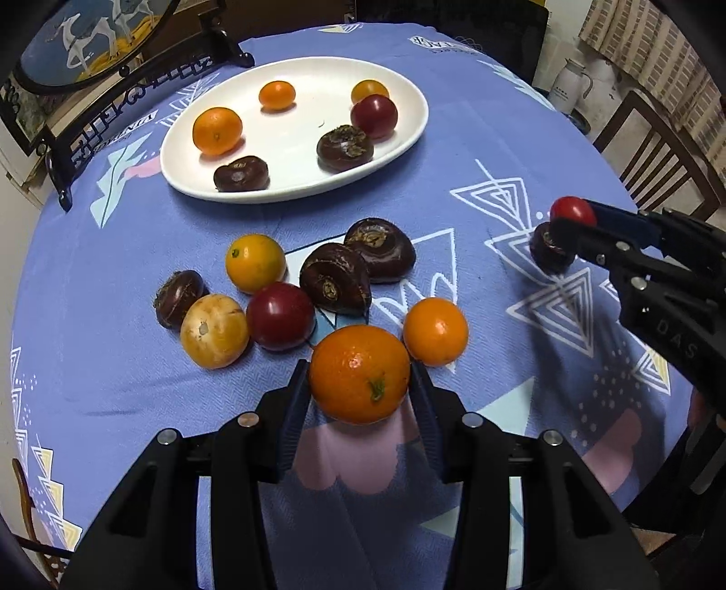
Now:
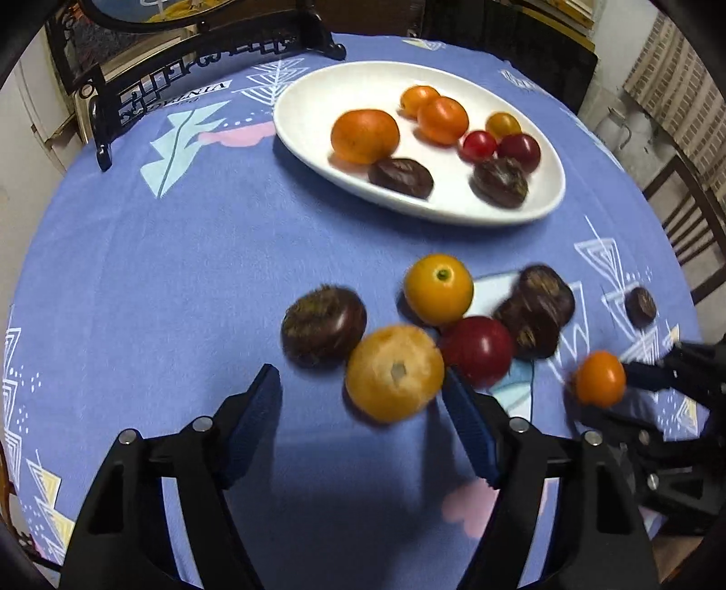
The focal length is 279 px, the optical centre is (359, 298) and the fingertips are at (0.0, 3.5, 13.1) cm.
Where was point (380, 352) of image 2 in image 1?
[193, 315]
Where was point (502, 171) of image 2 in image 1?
[334, 140]
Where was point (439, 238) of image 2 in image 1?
[281, 217]
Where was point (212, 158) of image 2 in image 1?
[133, 189]
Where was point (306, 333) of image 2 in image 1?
[160, 307]
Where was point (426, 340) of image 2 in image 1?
[226, 305]
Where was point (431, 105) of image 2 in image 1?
[287, 95]
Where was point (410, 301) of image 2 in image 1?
[230, 276]
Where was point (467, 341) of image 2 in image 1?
[256, 302]
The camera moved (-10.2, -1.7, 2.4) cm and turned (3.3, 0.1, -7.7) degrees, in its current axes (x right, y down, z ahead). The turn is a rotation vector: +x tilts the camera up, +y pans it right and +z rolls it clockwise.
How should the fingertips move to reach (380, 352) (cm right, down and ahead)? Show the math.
Same point in image 1: (193, 315)
Lens distortion: too large to triangulate
Depth: about 11.0 cm
Right of the camera = (x - centre x) * depth / focal length = (380 - 359) * 11.0 / 279 = 0.8 cm
Down from the camera = (y - centre y) * depth / focal length = (352 - 298) * 11.0 / 279 = 2.1 cm
From the fingertips = (right, down, depth) - fingertips = (0.8, 2.1, 11.0) - (0.0, 3.5, 13.1) = (0.8, -1.4, -2.1) cm
Between the fingers? no
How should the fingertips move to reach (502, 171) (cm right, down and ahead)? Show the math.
Same point in image 1: (334, 140)
Lens distortion: too large to triangulate
Depth: about 16.1 cm
Right of the camera: about 10.0 cm
Down from the camera: about -8.8 cm
From the fingertips = (right, down, depth) - fingertips = (10.0, -8.8, 16.1) - (0.0, 3.5, 13.1) = (10.0, -12.3, 3.0) cm
Between the fingers? no
